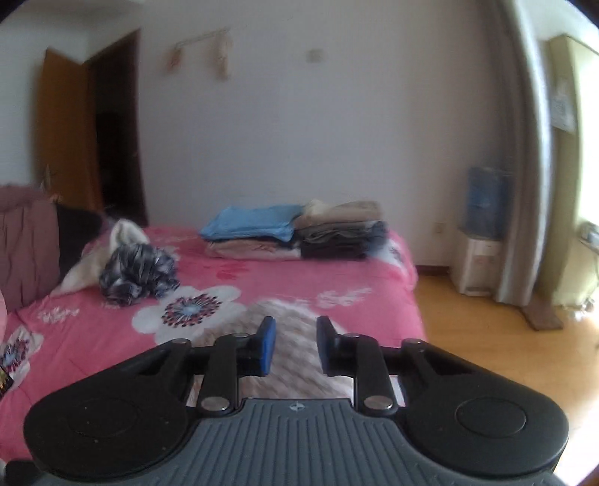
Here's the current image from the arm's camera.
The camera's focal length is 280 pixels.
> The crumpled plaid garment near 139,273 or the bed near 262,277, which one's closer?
the crumpled plaid garment
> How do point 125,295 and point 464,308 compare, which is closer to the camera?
point 125,295
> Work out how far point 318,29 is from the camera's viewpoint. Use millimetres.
1237 mm
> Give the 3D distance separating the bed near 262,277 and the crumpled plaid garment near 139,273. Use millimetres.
301 mm
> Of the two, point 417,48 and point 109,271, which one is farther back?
point 417,48
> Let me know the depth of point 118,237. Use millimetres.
604 mm
